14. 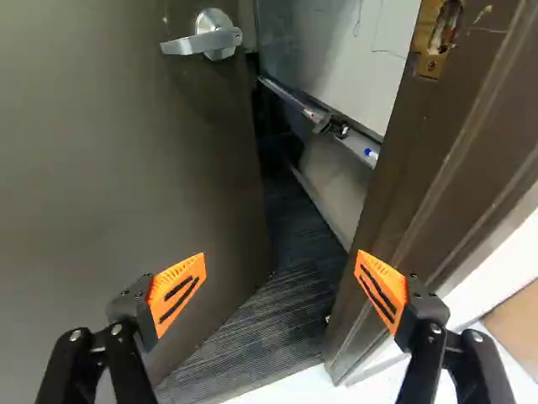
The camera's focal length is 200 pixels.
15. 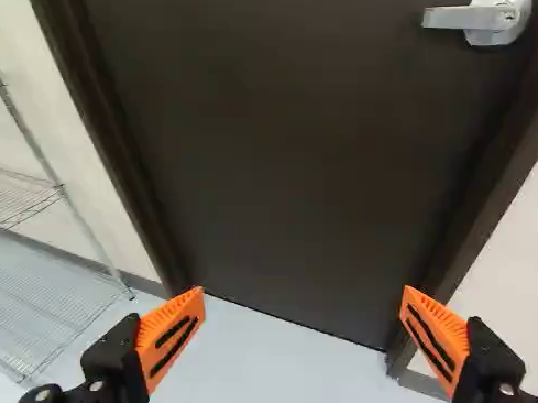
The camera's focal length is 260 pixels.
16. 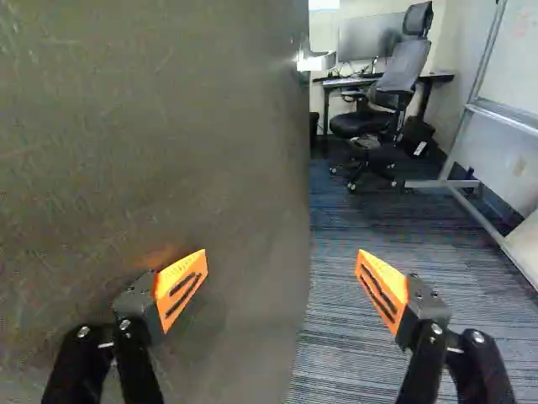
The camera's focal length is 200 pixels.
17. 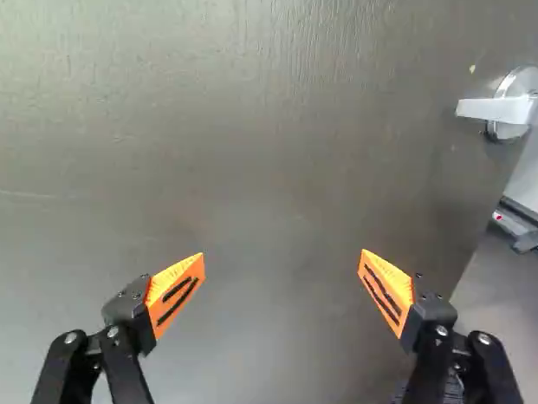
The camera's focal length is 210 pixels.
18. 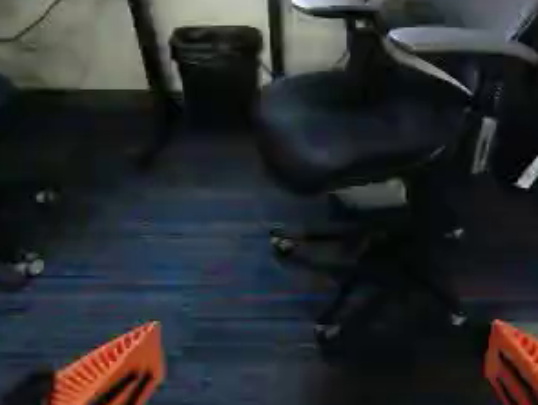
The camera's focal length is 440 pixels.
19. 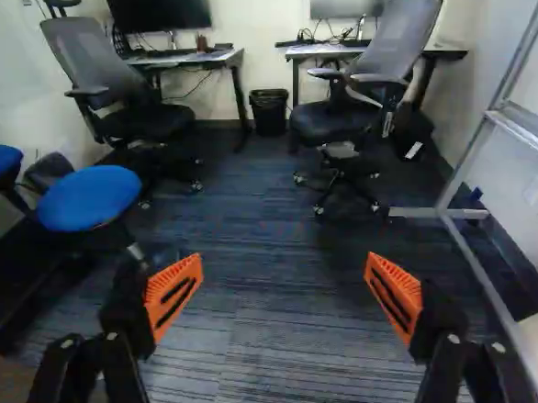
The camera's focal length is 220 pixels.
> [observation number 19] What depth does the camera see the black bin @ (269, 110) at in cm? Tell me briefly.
Roughly 215.8 cm.
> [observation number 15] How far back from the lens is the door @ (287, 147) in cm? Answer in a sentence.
I'd say 62.5 cm.
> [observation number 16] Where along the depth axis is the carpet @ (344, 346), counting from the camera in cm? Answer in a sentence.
It's roughly 85.4 cm from the lens.
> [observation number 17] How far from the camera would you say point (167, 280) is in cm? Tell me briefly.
Looks like 13.5 cm.
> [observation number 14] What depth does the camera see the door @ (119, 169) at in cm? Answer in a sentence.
That's 38.6 cm.
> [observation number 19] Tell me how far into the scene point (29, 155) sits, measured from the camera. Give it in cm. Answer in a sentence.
The depth is 149.0 cm.
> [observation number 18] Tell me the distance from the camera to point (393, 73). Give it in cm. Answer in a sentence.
The camera is 112.3 cm from point (393, 73).
